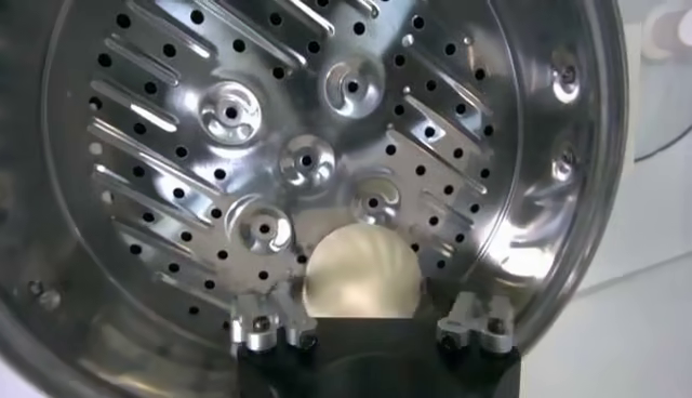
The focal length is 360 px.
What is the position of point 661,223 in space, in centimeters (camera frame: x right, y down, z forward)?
(40.8, 2.6, 46.6)

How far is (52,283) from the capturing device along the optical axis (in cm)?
18.3

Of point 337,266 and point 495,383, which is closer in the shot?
point 495,383

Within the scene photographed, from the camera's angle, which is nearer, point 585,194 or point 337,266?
point 585,194

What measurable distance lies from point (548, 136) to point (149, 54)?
225 millimetres

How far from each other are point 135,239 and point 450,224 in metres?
0.202

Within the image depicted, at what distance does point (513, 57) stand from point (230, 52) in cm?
16.3

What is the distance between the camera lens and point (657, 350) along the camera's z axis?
523mm

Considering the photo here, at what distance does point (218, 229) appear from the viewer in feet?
0.736

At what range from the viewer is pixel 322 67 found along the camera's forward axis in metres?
0.203

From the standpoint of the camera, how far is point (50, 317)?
0.172 m

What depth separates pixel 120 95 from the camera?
192 mm

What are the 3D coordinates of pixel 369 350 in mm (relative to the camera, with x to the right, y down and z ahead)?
(8, 60, 145)

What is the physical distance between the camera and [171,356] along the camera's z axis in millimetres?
216

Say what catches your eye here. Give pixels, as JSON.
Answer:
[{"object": "bun", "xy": [360, 273]}]

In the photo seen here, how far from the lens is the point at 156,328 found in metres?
0.226

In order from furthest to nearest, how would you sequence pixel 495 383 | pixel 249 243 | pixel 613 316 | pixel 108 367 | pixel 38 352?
pixel 613 316 > pixel 249 243 > pixel 108 367 > pixel 38 352 > pixel 495 383

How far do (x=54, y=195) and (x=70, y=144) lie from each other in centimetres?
2.9
